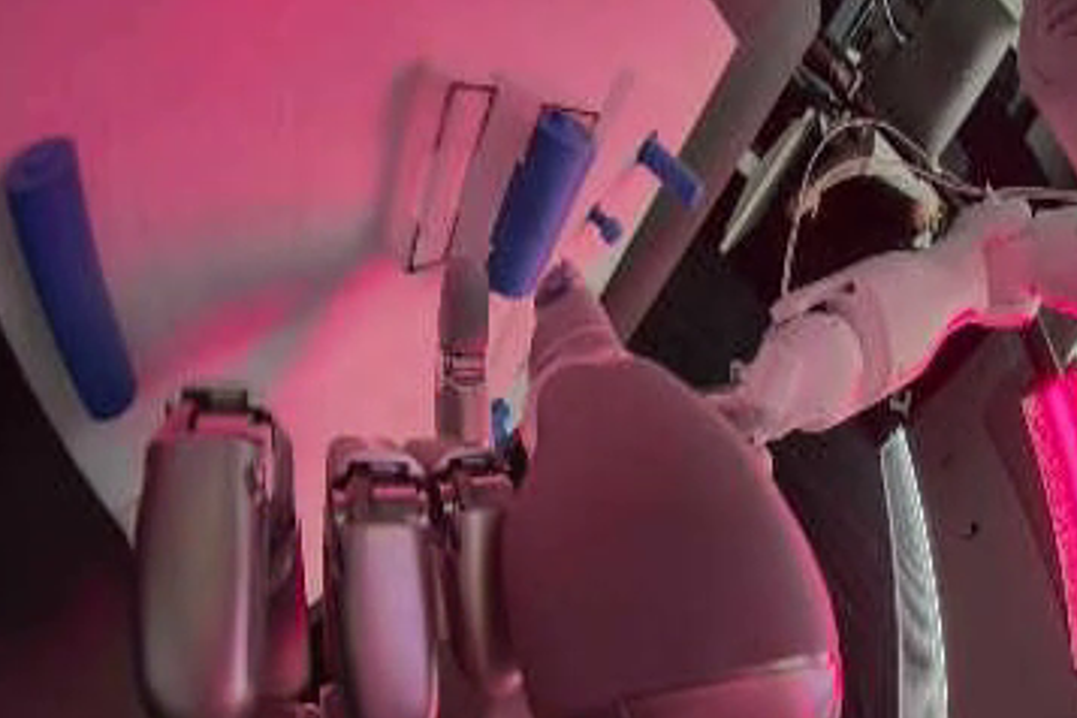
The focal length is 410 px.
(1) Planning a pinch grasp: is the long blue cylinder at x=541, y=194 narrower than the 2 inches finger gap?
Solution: Yep.
